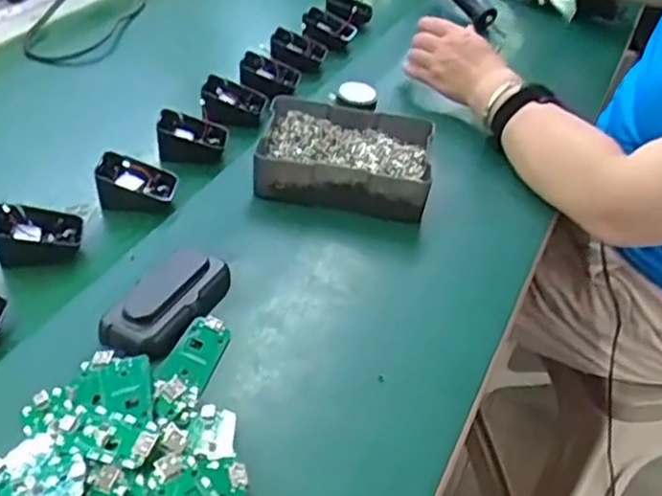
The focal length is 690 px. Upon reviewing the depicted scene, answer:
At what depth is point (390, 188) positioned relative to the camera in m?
0.61

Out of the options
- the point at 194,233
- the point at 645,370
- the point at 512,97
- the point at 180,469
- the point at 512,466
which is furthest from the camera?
the point at 512,466

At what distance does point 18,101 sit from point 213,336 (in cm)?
46.7

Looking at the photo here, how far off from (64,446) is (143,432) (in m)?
0.05

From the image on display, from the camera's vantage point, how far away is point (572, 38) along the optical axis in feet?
3.50

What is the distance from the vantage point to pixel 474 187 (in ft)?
2.16

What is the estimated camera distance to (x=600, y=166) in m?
0.63

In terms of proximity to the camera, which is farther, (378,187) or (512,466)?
(512,466)

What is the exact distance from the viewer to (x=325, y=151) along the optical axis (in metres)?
0.68

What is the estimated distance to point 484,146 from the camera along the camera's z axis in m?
0.75

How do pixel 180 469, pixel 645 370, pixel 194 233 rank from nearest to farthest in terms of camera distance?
pixel 180 469, pixel 194 233, pixel 645 370

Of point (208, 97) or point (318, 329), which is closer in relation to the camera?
point (318, 329)

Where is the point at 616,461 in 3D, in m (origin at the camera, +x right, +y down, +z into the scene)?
(0.342, 0.256, 0.842)

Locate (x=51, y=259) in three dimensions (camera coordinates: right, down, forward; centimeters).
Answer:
(-22.3, 1.0, 54.8)

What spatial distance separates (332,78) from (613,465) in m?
0.59

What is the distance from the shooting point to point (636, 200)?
620 millimetres

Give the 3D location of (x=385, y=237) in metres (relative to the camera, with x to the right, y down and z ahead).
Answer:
(0.049, -0.009, 0.622)

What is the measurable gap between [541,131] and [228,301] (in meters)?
0.35

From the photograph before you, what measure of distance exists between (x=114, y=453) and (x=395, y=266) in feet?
0.97

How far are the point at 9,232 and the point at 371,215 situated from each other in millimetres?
305

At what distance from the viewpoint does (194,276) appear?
1.709 feet

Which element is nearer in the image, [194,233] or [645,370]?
[194,233]

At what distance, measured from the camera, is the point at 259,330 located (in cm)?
50.9
